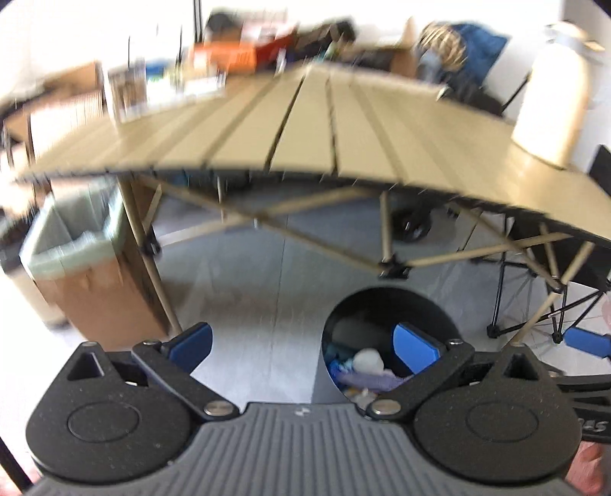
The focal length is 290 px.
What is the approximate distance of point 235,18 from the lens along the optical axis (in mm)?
872

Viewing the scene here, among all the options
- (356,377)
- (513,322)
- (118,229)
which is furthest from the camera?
(513,322)

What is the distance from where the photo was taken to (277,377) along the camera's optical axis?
0.588 metres

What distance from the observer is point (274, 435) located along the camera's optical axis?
0.051 meters

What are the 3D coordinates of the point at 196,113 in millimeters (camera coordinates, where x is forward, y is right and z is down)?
(362, -158, -209)

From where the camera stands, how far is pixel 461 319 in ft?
2.361

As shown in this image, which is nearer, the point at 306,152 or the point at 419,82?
the point at 306,152

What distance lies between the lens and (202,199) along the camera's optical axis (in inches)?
13.47

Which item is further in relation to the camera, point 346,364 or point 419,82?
point 419,82

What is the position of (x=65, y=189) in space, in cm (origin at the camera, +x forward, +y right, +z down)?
(66.1, -76.8, -21.2)

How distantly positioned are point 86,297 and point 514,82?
176.8cm

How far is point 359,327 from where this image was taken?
0.519m

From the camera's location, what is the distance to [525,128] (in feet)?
1.327

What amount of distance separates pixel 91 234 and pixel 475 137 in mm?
832

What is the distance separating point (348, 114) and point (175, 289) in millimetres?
634

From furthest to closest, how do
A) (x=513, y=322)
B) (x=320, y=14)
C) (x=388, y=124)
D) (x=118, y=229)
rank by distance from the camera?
(x=320, y=14) → (x=513, y=322) → (x=118, y=229) → (x=388, y=124)

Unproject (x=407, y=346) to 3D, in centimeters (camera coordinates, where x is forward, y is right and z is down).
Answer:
(11.8, 4.6, 4.1)

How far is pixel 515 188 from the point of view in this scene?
261mm

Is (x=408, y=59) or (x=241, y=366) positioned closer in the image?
(x=241, y=366)

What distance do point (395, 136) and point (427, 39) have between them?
95.9cm

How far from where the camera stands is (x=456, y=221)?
1.064 metres

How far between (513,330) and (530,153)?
500mm

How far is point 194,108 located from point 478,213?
1.454ft
